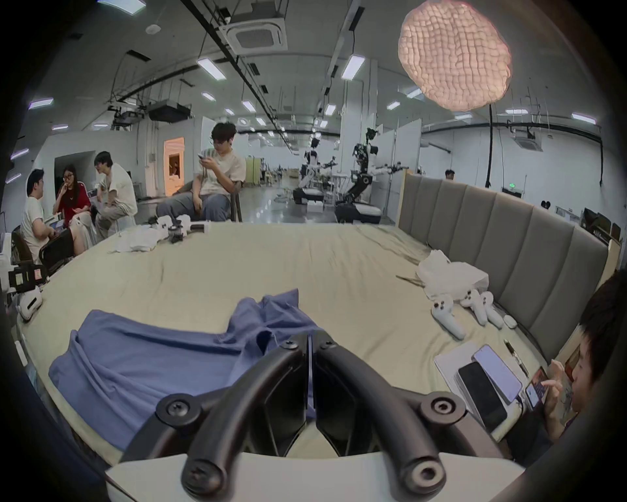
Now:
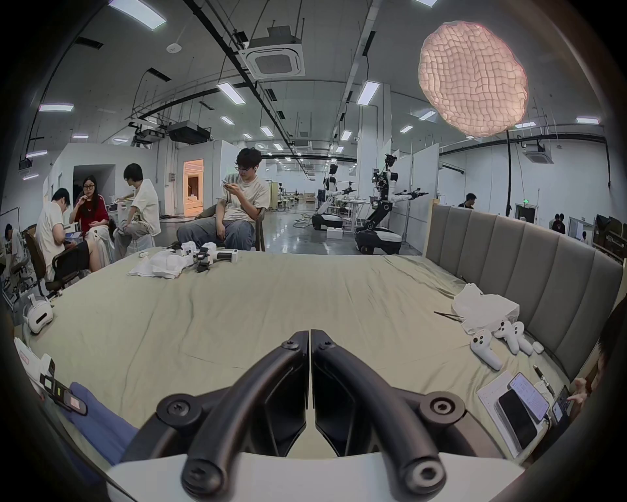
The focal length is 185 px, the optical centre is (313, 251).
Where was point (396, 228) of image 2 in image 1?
[377, 203]
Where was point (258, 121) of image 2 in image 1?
[240, 96]
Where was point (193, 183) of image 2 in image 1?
[175, 162]
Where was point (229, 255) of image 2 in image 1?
[202, 226]
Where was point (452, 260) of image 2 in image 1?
[423, 230]
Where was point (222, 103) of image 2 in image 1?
[202, 79]
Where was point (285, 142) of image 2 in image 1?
[268, 117]
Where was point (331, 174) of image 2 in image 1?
[313, 147]
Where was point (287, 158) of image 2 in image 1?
[270, 133]
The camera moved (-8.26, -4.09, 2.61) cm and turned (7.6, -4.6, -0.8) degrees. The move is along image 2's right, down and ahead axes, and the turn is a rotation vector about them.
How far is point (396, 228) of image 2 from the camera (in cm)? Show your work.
Same point in image 1: (377, 203)
Lens distortion: small
Corrected for the turn = (377, 203) rotated by (-7.6, 4.6, 0.8) degrees = (393, 228)
Parallax in x = 393 − 396 = -3 px, too small to triangulate
Estimated depth ≈ 376.9 cm
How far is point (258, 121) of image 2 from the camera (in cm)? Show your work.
Same point in image 1: (240, 96)
Lens distortion: too large to triangulate
Estimated depth ≈ 612.5 cm
